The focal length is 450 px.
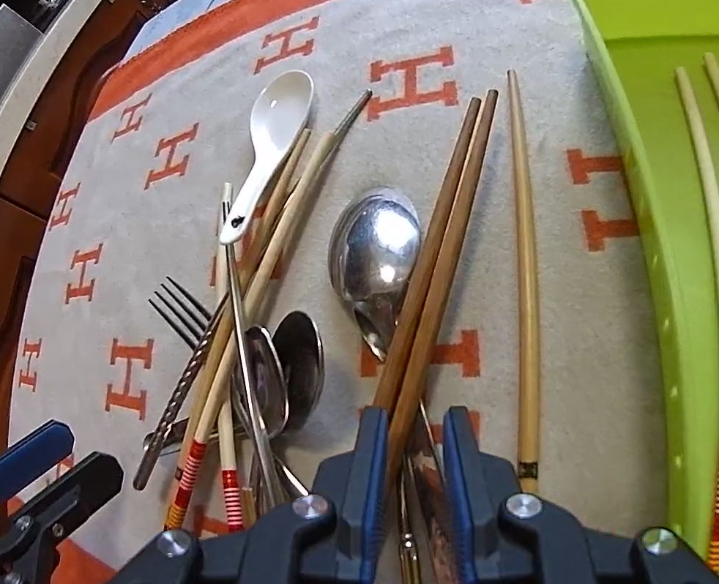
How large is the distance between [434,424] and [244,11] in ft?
1.17

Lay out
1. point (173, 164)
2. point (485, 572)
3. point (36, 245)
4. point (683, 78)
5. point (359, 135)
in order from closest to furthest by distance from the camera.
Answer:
point (485, 572) → point (683, 78) → point (359, 135) → point (173, 164) → point (36, 245)

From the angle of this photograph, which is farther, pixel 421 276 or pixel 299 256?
pixel 299 256

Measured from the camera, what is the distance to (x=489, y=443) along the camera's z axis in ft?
0.46

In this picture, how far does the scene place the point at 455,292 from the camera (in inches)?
6.36

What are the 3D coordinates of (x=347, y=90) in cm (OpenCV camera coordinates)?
(-0.9, -10.8, 22.4)

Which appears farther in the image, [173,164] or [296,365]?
[173,164]

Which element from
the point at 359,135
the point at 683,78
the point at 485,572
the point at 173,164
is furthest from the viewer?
the point at 173,164

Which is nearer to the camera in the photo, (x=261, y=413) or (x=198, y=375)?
(x=261, y=413)

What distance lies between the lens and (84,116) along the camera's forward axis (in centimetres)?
48.8

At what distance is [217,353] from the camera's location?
0.602 feet

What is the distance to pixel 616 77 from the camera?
0.355 ft

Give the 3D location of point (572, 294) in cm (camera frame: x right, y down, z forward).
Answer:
(7.3, 0.1, 14.1)

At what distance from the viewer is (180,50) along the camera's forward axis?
0.35 metres

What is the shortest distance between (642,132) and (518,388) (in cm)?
11.3

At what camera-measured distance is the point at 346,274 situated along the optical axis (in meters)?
0.17

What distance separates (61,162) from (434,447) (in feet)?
1.85

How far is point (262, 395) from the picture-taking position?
0.17 metres

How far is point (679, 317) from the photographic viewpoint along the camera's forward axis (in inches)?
3.30

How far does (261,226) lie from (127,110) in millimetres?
277

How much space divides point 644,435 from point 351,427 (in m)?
0.10

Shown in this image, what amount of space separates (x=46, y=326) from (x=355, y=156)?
0.30m

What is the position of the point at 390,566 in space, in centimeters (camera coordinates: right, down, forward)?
(0.9, 9.8, 13.9)
